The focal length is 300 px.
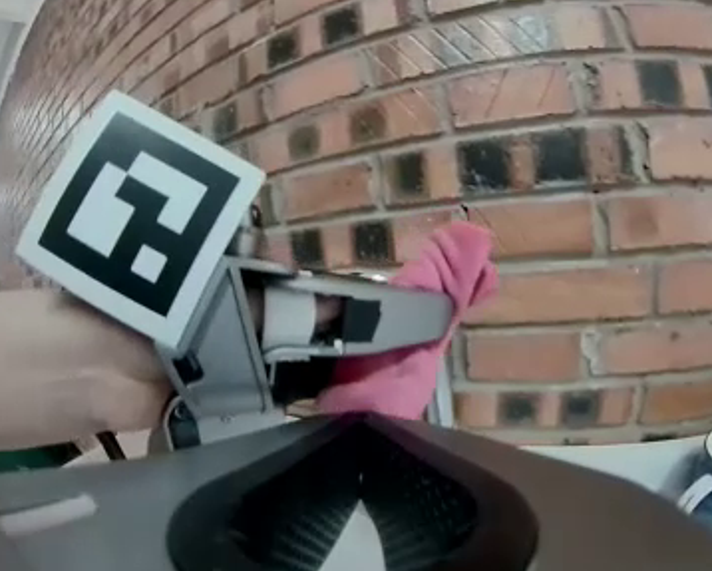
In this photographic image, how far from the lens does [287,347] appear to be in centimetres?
12.1

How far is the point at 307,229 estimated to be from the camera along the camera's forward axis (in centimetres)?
33.1

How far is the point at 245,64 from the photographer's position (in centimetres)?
31.4

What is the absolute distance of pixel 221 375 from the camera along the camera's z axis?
97 millimetres

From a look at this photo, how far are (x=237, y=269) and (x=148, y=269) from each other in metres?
0.03

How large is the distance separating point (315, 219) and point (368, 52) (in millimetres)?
186

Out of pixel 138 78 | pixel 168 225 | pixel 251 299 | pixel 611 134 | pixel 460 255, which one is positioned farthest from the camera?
pixel 138 78

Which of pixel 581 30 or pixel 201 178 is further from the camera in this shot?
pixel 581 30

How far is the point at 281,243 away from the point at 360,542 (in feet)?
1.11

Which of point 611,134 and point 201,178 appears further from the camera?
point 611,134

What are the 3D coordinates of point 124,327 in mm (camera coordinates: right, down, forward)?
(-78, 15, 87)

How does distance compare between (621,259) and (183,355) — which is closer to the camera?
(183,355)

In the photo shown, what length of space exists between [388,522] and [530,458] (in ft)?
0.17

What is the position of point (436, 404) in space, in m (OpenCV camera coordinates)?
(0.065, 0.098, 0.233)

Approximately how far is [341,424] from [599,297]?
26.0 cm

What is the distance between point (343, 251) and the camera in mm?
318

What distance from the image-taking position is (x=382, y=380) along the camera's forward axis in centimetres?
15.3

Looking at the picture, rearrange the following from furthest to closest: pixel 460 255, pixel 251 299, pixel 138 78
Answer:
pixel 138 78 > pixel 460 255 > pixel 251 299

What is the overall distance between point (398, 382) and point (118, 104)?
0.558 ft

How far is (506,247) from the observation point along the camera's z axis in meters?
0.25

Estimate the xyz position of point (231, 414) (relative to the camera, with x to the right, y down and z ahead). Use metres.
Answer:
(-0.046, 0.048, 0.103)

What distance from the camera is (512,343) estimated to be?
0.881 ft

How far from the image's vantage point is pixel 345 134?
287 mm
